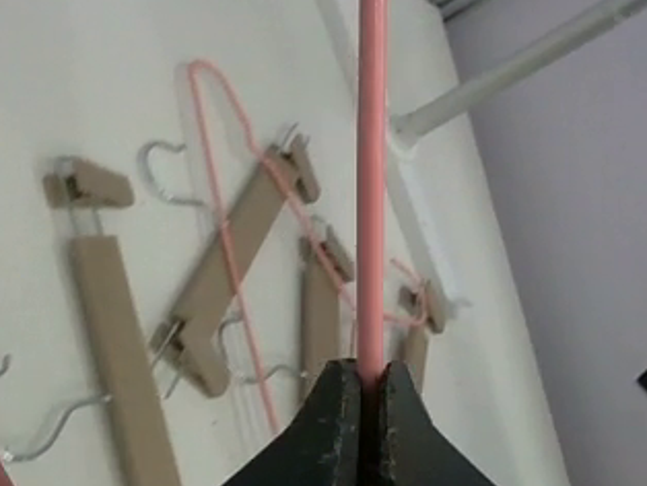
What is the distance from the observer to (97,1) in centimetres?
56.6

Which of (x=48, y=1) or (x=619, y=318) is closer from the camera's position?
(x=48, y=1)

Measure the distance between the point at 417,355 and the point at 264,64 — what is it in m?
0.28

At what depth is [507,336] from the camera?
84.8 cm

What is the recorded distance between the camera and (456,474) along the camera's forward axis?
0.295 ft

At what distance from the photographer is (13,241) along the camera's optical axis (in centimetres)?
44.6

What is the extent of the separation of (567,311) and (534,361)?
0.08 meters

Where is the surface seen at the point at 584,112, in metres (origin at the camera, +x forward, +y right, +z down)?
(0.939, 0.307, -0.153)

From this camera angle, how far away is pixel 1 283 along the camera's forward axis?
1.415 ft

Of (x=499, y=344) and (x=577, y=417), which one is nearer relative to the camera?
(x=499, y=344)

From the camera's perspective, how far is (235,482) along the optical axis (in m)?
0.09

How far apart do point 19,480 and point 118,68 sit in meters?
0.28

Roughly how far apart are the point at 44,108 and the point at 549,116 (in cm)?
64.9

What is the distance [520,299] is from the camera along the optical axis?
3.136 ft

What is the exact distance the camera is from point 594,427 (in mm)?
885

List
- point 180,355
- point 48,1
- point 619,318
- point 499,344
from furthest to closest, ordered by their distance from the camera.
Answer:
1. point 619,318
2. point 499,344
3. point 48,1
4. point 180,355

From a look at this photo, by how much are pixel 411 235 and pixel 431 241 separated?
0.02 meters

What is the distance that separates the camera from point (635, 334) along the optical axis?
87.0cm

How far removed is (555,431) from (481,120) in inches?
15.78

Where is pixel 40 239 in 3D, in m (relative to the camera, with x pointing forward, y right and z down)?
(0.460, -0.159, -0.001)

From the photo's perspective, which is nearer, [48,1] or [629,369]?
[48,1]

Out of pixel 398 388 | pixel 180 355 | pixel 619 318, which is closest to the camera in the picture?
pixel 398 388

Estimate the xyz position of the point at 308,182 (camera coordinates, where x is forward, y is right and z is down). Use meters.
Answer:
(0.653, -0.012, -0.048)
